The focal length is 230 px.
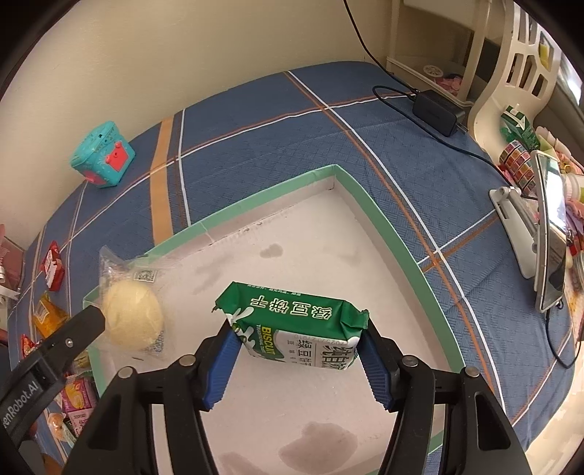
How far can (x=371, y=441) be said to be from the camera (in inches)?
4.74

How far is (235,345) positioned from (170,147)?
0.956 feet

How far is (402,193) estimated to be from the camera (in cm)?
19.3

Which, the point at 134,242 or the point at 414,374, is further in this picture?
the point at 134,242

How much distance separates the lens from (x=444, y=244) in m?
0.171

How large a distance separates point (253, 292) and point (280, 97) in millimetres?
298

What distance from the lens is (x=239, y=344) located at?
10.6cm

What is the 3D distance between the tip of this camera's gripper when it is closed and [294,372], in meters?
0.050

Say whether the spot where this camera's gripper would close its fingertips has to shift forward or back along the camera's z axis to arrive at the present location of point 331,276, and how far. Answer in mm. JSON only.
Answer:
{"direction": "forward", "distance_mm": 42}

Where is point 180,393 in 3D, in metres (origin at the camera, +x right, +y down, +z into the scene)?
(-0.038, 0.044, 0.057)

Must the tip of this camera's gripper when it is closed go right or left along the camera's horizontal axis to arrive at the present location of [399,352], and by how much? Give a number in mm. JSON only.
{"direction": "right", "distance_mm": 42}

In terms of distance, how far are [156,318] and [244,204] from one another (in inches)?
4.50

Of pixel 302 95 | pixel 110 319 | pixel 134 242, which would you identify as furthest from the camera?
pixel 302 95

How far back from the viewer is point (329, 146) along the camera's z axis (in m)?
0.220

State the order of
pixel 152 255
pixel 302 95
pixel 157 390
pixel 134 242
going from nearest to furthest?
pixel 157 390 < pixel 152 255 < pixel 134 242 < pixel 302 95

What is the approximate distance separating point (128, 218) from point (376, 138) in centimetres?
31.2

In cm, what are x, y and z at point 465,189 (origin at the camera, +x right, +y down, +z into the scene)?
(18.9, -7.5, 18.9)

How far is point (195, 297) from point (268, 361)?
8.0cm

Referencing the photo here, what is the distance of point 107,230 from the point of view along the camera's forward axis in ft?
0.710

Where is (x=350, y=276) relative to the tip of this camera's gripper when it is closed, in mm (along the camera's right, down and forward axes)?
(41, -22, 40)

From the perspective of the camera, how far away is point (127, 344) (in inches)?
5.15

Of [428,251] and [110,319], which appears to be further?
[428,251]

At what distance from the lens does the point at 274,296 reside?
0.109 m

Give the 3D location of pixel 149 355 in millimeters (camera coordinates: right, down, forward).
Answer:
(-125, 83, 148)

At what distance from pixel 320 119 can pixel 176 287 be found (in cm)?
24.8

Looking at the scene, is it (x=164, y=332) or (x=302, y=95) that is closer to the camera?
(x=164, y=332)

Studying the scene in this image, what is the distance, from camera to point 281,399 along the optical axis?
0.141m
